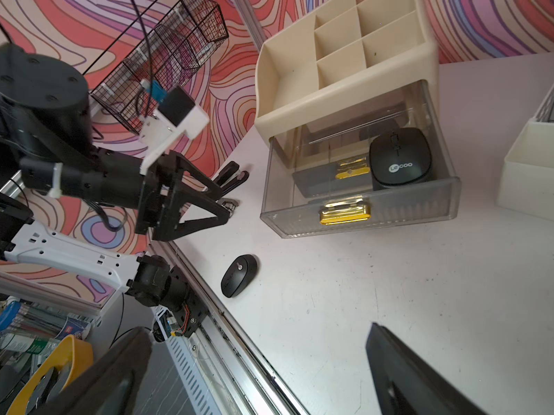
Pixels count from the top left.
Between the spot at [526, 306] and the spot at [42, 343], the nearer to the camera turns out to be the spot at [526, 306].
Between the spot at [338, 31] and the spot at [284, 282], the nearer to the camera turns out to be the spot at [338, 31].
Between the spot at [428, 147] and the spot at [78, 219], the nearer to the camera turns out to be the spot at [428, 147].
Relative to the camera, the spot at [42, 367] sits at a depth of 579mm.
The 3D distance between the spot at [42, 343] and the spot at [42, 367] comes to 135mm.
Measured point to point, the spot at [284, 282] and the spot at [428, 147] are 321mm apart.
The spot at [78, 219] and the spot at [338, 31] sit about 755mm from each other.
